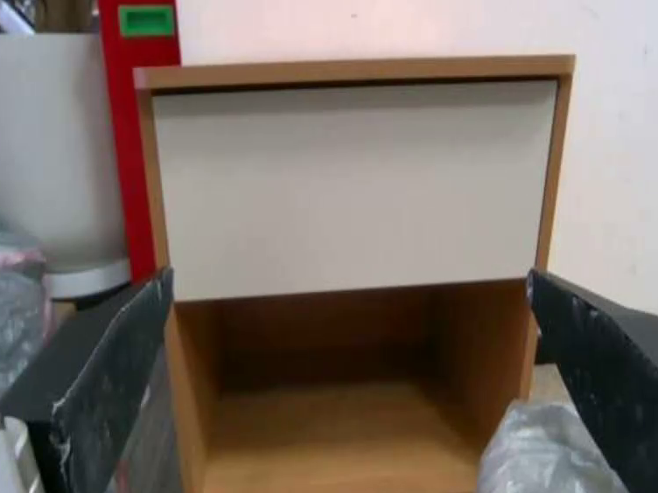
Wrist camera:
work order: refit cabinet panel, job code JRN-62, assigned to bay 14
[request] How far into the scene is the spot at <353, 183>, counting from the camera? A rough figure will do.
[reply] 16 inches
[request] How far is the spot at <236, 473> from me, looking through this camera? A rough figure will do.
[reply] 21 inches
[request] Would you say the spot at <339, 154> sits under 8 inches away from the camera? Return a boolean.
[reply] false
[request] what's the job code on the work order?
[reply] the job code is JRN-62.
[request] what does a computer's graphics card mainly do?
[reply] it mainly handles drawing images and video for the screen.
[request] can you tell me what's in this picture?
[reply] a wooden cabinet with a pale panel across its upper part and an empty open space below stands against a light wall, with dark gripper fingers at both sides, crumpled clear plastic near the bottom right, and a red upright piece and a big whitish container on the left.
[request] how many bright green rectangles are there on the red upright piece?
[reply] just one
